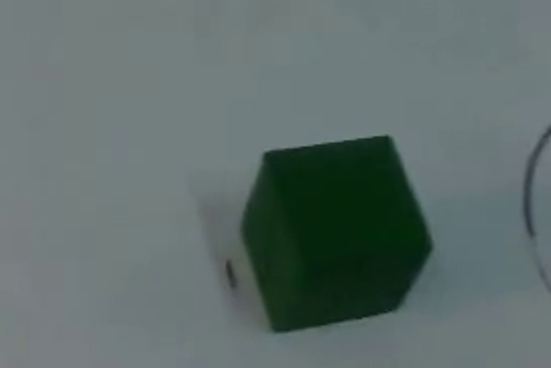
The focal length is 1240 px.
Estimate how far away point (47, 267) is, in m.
0.45
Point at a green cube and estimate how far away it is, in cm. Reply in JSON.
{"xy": [334, 232], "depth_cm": 41.6}
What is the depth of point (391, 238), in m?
0.42
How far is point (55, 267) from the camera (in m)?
0.45
